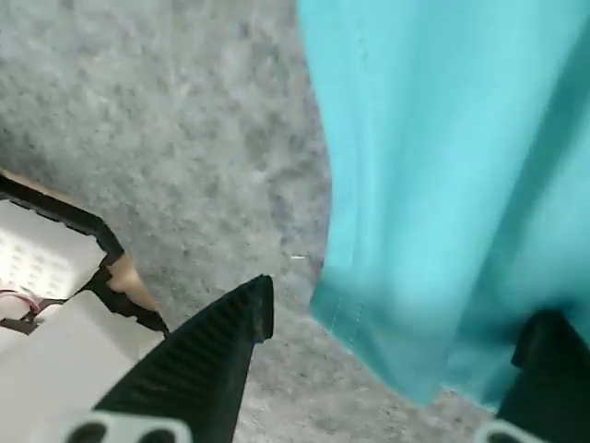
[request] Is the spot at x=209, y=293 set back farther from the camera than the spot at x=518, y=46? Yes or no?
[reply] Yes
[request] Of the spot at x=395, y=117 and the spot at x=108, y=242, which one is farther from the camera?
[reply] I think the spot at x=108, y=242.
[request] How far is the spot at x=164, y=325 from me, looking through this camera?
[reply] 7.5 inches or so.
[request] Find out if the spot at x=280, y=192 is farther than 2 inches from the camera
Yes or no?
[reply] Yes
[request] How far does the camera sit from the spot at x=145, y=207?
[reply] That's 5.7 inches.
